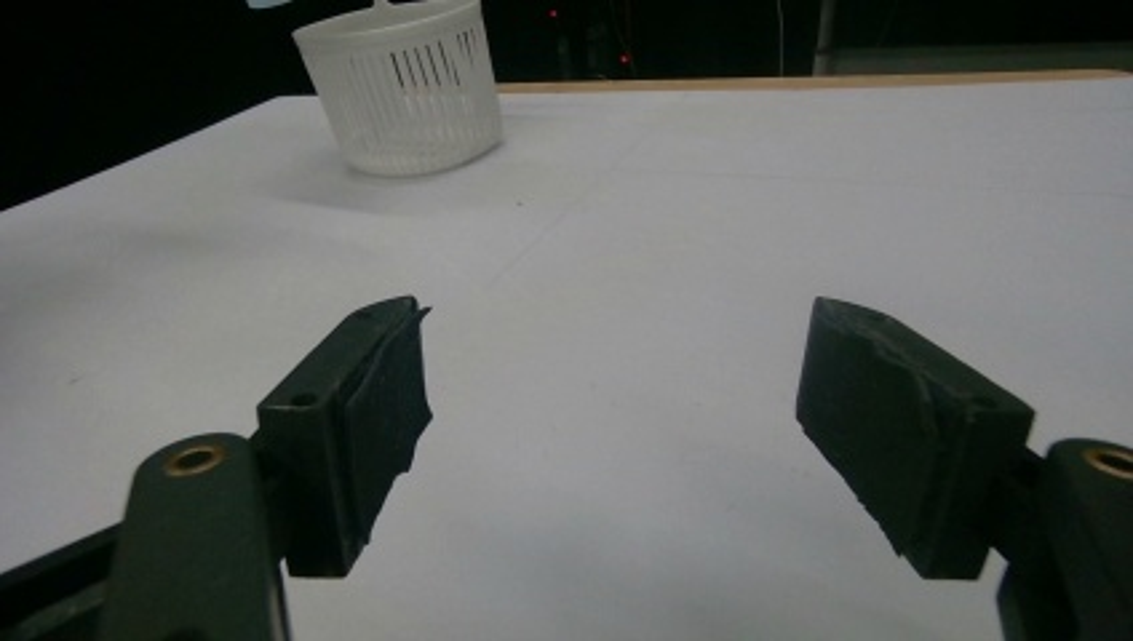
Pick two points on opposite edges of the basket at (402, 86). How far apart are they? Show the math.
Physical size ≈ 11.2 cm
Opposite edges: (324, 103), (489, 69)
Size in the image = sqrt((489 - 324)^2 + (103 - 69)^2) = 168 px
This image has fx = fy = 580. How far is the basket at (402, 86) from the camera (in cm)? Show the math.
Depth = focal length * physical size / size in the image = 580 * 11.2 / 168 = 38.7 cm
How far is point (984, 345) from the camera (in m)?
0.194
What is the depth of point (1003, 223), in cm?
24.8
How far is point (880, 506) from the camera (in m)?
0.082
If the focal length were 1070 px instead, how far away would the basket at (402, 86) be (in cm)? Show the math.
Depth = focal length * physical size / size in the image = 1070 * 11.2 / 168 = 71.3 cm
